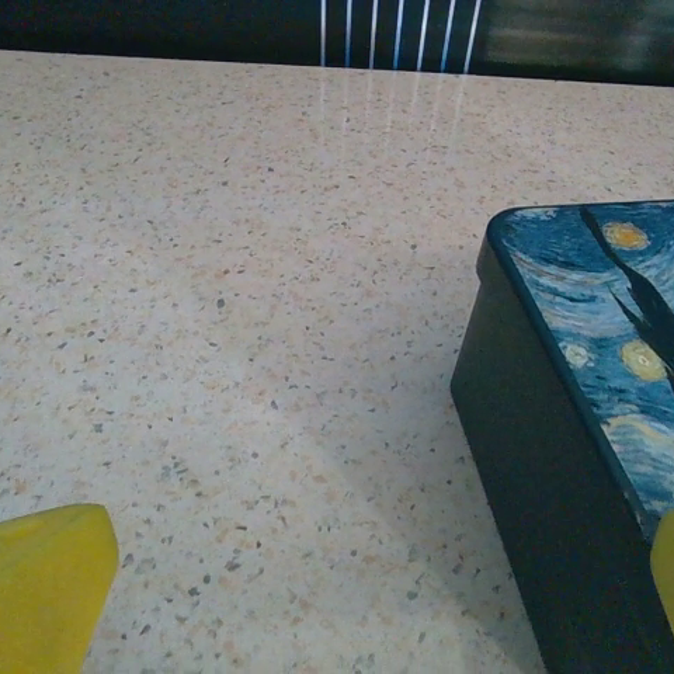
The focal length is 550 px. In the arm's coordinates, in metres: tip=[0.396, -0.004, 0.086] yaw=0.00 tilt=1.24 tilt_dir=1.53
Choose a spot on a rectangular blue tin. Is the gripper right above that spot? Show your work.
Rectangular blue tin: pixel (656, 381)
Going straight down, the gripper lands at: (356, 655)
Offset right in the picture ~ 0.061 m
Offset up in the picture ~ 0.038 m
Picture right, in the arm's axes = (cos(yaw), sin(yaw)) = (cos(0.00), sin(0.00)) = (1.000, 0.000)
Picture up, in the arm's axes = (-sin(yaw), cos(yaw)) = (0.000, 1.000)
Move = offset right * picture right + offset up * picture up = 0.061 * (1.000, 0.000) + 0.038 * (0.000, 1.000) = (0.061, 0.038) m
Goal = tip + move = (0.396, -0.004) + (0.061, 0.038) = (0.457, 0.034) m
Length of the move = sqrt(0.061**2 + 0.038**2) = 0.072 m
Lined up (within 0.02 m)? 0.072 >= 0.02, so no
